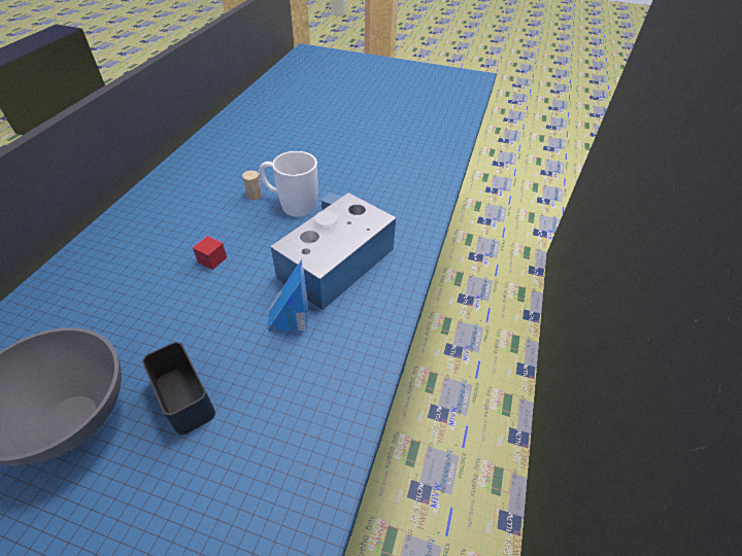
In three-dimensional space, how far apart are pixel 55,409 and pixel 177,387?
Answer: 158 millimetres.
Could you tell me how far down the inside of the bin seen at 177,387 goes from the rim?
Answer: 55 millimetres.
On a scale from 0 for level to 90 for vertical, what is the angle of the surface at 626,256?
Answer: 90 deg.
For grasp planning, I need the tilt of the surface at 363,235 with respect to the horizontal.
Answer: 2 deg.
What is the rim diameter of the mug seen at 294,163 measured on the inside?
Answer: 77 millimetres.
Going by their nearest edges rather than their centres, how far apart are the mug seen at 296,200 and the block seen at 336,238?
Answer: 72 millimetres.
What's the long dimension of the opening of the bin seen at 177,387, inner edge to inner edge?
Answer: 101 millimetres.
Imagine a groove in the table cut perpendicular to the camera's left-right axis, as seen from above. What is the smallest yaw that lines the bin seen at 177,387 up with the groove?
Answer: 36 deg.
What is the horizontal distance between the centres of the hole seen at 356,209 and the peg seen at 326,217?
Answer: 62 millimetres.
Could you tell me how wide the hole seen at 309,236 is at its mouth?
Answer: 32 millimetres.
